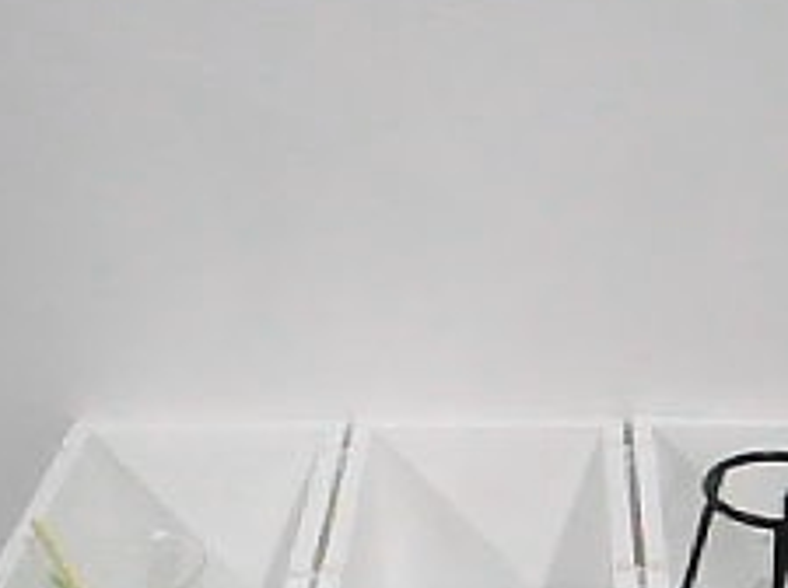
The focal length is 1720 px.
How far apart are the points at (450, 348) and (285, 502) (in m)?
0.131
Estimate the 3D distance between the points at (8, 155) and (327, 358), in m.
0.200
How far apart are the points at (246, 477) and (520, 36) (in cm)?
29.3
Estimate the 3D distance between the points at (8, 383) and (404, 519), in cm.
23.5
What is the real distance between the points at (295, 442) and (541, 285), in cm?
16.5
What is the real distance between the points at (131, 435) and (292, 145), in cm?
19.3
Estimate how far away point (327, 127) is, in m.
0.914
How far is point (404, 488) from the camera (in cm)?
99.4
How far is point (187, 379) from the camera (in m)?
0.972
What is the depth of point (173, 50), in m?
0.899
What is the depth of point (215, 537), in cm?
99.5
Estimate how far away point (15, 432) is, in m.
0.985
